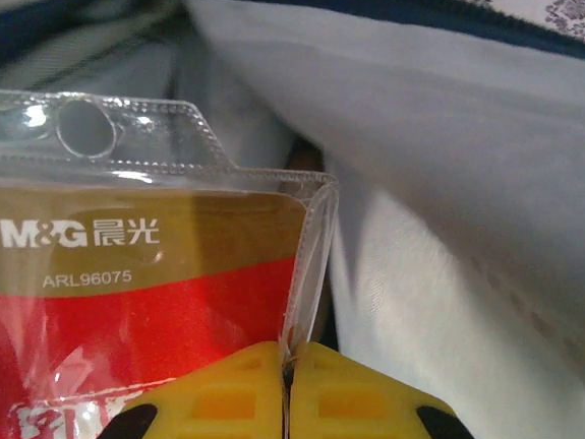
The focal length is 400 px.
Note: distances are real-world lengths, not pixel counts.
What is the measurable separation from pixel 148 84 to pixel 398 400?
0.480 ft

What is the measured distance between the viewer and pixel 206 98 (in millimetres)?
174

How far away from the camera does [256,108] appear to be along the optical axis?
0.184 metres

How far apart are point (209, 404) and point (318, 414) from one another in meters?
0.020

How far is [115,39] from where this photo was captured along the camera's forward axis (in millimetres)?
151

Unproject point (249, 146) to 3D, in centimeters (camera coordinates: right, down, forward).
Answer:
(-1.9, -3.3, 18.2)

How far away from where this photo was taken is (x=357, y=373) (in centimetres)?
7.5

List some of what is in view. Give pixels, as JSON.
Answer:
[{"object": "packet", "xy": [118, 276]}]

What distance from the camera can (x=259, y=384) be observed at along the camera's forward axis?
2.79 inches

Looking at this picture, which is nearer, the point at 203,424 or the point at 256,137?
the point at 203,424

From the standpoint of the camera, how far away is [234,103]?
18.0cm

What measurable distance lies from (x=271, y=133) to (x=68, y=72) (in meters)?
0.085

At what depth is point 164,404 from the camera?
0.063 m

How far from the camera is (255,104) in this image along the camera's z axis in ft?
0.604

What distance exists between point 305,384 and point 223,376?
0.050 ft

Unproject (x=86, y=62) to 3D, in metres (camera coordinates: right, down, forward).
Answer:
(-0.075, -0.058, 0.144)
